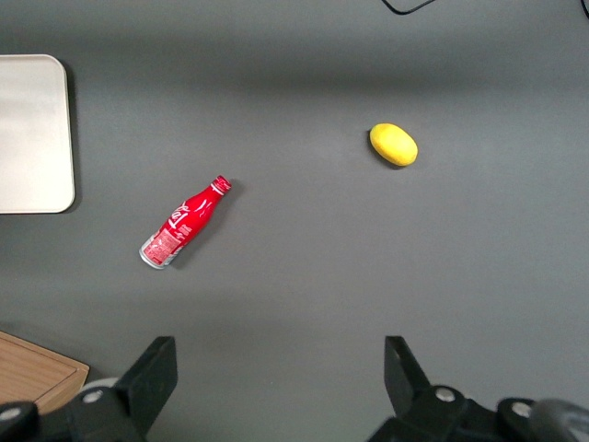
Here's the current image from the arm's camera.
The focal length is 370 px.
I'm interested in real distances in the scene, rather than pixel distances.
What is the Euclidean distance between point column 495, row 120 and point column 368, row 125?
Approximately 199 millimetres.
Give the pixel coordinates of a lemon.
column 393, row 145
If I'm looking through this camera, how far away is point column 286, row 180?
586 millimetres or so.
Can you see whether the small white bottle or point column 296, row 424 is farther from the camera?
I can't spot any small white bottle.
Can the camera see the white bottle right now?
No
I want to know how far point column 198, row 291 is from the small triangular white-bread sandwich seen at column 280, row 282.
I can't tell, because I don't see any small triangular white-bread sandwich.
